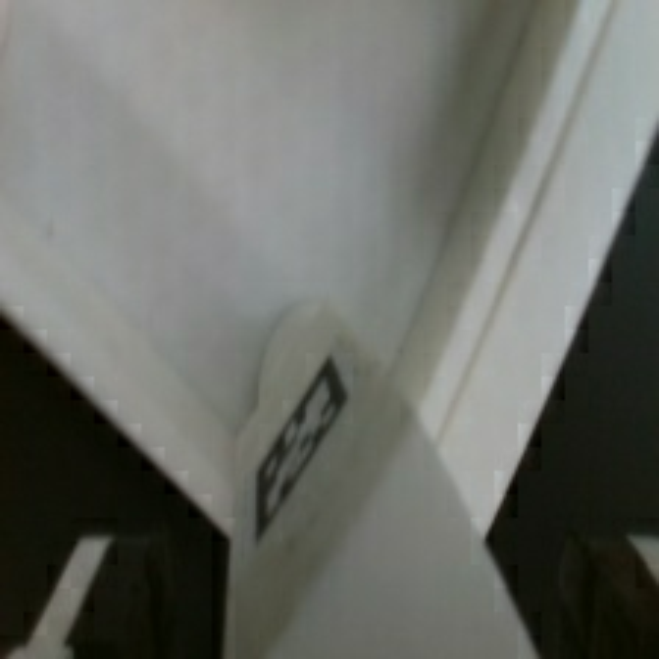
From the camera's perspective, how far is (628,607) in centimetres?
7.1

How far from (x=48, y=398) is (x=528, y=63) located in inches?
5.78

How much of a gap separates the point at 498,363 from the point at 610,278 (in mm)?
61

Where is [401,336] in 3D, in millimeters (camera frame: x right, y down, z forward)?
(21, 2, 146)

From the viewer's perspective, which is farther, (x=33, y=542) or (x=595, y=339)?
(x=595, y=339)

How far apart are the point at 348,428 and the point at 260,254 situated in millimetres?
74

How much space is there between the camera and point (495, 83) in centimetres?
14.2

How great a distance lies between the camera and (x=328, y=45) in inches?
5.26

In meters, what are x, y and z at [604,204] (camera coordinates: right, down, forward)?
(0.071, -0.018, 0.123)

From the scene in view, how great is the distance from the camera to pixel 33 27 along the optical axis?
0.122 meters

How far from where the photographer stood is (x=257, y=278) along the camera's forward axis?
0.137 meters

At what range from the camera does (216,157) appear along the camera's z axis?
132 millimetres

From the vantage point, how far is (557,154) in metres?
0.120

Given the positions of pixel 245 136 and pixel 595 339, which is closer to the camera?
pixel 245 136

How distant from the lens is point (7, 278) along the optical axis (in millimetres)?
105

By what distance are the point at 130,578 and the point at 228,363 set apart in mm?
68

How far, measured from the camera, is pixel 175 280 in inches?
5.26

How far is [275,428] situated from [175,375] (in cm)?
5.0

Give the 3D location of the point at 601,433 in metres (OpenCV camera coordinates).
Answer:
(0.093, 0.022, 0.163)

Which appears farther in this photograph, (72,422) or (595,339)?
(595,339)
